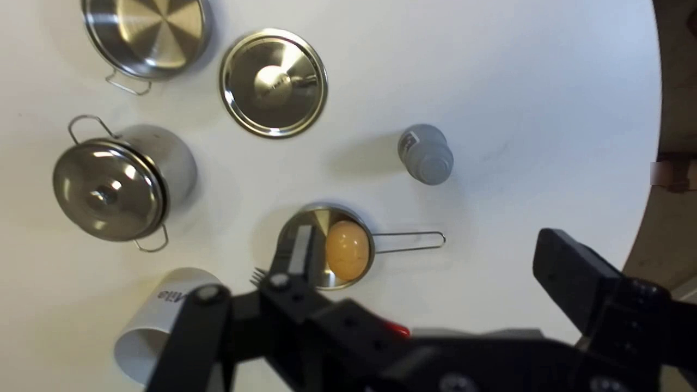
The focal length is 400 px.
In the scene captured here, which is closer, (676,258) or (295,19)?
(295,19)

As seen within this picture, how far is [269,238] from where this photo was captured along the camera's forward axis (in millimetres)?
429

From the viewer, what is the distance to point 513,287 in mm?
432

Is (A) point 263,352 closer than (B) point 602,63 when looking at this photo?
Yes

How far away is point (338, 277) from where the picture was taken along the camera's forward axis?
0.406 metres

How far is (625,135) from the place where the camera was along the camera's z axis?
1.192 feet

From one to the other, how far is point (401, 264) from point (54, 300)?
1.355 ft

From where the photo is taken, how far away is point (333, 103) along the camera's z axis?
1.215 feet

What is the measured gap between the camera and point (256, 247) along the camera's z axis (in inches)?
17.07

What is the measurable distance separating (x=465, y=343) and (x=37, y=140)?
1.530 feet

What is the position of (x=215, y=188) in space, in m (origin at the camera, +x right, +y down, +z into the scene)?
(-0.138, -0.009, 0.410)

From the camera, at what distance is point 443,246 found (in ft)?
1.372

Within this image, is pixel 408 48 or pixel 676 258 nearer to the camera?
pixel 408 48

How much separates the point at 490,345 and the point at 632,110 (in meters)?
0.358

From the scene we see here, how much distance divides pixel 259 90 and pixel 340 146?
0.091 metres

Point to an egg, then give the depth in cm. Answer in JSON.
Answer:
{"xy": [347, 251], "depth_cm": 38.7}

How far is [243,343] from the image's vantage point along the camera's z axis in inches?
4.37

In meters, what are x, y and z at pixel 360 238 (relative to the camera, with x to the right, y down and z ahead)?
(0.011, 0.040, 0.391)
